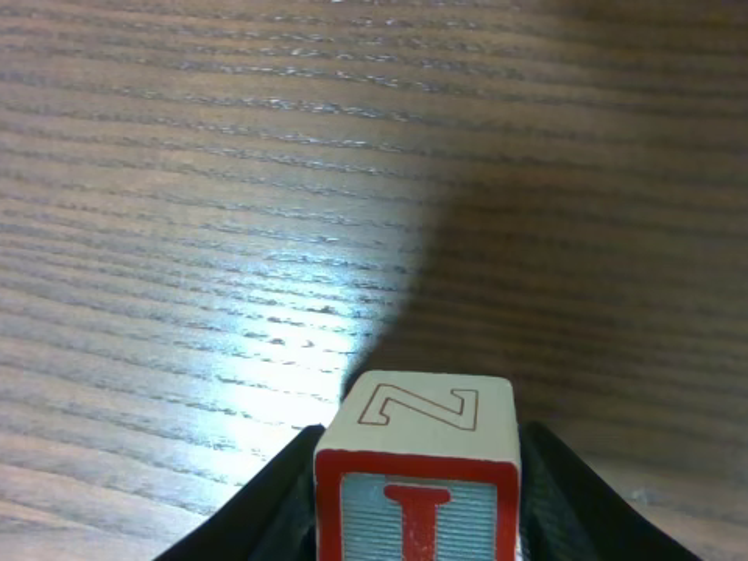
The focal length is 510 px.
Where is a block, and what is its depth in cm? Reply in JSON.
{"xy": [416, 452], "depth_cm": 7.3}
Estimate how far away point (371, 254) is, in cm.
9.9
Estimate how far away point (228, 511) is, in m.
0.065
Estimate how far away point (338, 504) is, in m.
0.075
